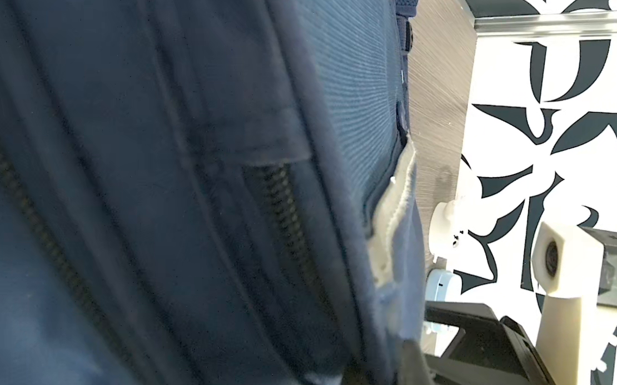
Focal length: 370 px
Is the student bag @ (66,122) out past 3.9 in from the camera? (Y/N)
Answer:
N
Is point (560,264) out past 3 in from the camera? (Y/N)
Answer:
Y
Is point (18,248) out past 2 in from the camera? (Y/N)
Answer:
Y
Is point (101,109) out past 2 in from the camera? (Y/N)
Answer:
Y
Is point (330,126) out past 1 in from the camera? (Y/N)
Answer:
Y
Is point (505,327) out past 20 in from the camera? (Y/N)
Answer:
N
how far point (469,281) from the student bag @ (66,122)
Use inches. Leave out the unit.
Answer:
30.4
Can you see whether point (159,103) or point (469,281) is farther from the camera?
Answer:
point (469,281)
